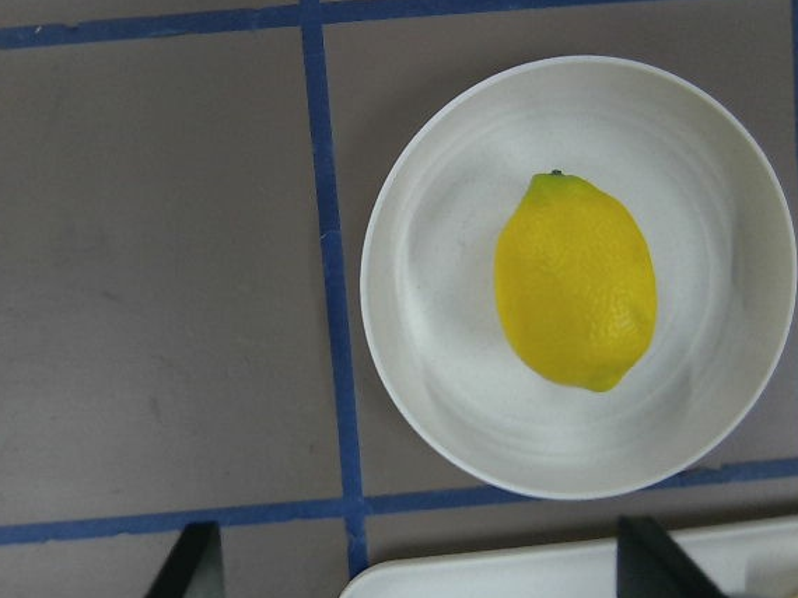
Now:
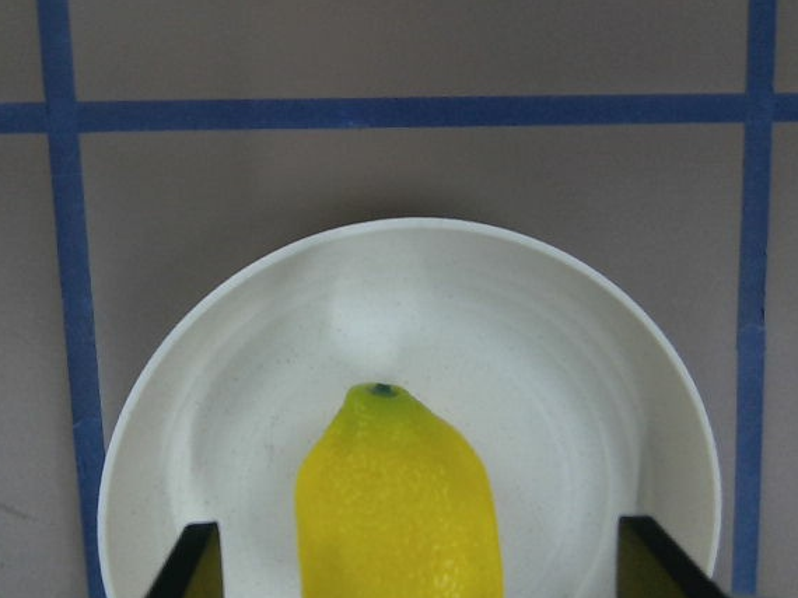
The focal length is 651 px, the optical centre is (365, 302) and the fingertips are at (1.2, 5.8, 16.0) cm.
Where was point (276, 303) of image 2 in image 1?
[465, 135]
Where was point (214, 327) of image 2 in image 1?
[428, 149]
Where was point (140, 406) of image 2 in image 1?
[384, 206]
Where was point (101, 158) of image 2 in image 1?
[337, 42]
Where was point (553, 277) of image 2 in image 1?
[664, 100]
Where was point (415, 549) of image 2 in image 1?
[593, 281]
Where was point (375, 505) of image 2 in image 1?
[561, 250]
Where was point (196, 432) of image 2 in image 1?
[411, 233]
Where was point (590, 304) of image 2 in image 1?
[691, 119]
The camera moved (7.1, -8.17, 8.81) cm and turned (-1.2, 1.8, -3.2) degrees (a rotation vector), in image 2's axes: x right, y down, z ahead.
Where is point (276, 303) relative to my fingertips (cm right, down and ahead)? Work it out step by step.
Same point in image 1: (465, 135)
Lens distortion: small
Corrected for the turn = (465, 135) rotated by (1.2, -1.8, 3.2) degrees = (454, 126)
Disparity in x = 454 − 276 = 178 px
Pixels from centre = 454 − 365 = 89 px
Depth = (focal length × move right − pixels from centre × move ahead) / disparity = (651 × 7.1 − 89 × 8.81) / 178 = (4622.1 − 784.09) / 178 = 3838.01 / 178 = 21.6 cm
Right of the camera = (x − centre x) × depth / focal length = (276 − 365) × 21.6 / 651 = -3.0 cm
Down from the camera = (y − centre y) × depth / focal length = (303 − 302) × 21.6 / 651 = 0.0 cm
From the fingertips = (right, down, depth) − fingertips = (-3.0, 0.0, 21.6) − (1.2, 5.8, 16.0) = (-4.2, -5.8, 5.6) cm
Would closing now pinch that exact spot? no
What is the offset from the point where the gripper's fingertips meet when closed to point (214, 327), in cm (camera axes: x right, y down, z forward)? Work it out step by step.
Same point in image 1: (428, 149)
Lens distortion: small
Corrected for the turn = (428, 149) rotated by (1.2, -1.8, 3.2) degrees = (417, 138)
Disparity in x = 417 − 214 = 203 px
Pixels from centre = 417 − 365 = 52 px
Depth = (focal length × move right − pixels from centre × move ahead) / disparity = (651 × 7.1 − 52 × 8.81) / 203 = (4622.1 − 458.12) / 203 = 4163.98 / 203 = 20.5 cm
Right of the camera = (x − centre x) × depth / focal length = (214 − 365) × 20.5 / 651 = -4.8 cm
Down from the camera = (y − centre y) × depth / focal length = (327 − 302) × 20.5 / 651 = 0.8 cm
From the fingertips = (right, down, depth) − fingertips = (-4.8, 0.8, 20.5) − (1.2, 5.8, 16.0) = (-6.0, -5.0, 4.5) cm
Would closing now pinch that exact spot? no
